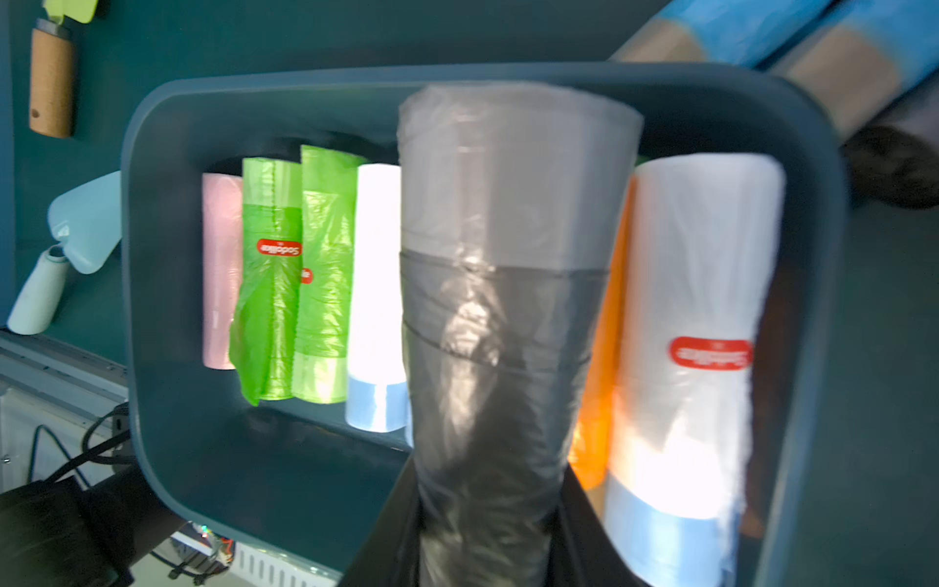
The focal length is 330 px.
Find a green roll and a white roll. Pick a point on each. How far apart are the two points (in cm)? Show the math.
Green roll: at (265, 310), depth: about 20.8 cm
White roll: at (709, 200), depth: about 11.2 cm
Offset across the image: about 21.5 cm
Depth offset = 20.8 - 11.2 = 9.6 cm
Distance = sqrt(offset across the image^2 + depth offset^2) = sqrt(21.5^2 + 9.6^2) = 23.5 cm
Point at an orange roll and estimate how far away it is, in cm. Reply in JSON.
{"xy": [588, 455], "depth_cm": 13.6}
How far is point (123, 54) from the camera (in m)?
0.285
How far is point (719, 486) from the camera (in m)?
0.118
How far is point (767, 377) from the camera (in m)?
0.133
